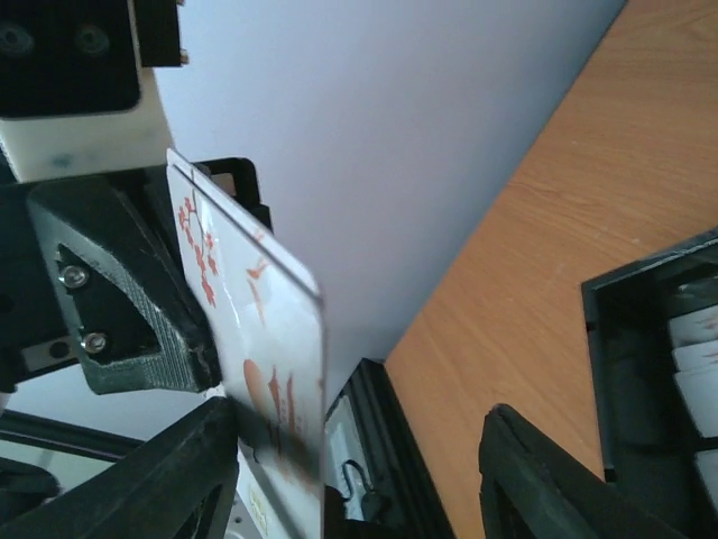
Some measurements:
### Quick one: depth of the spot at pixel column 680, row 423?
0.27 metres

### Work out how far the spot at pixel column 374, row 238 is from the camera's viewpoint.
0.64 metres

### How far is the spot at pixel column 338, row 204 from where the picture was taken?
0.61 metres

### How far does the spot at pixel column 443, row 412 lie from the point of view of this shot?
0.49 metres

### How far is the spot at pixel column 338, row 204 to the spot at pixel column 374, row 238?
0.07 metres

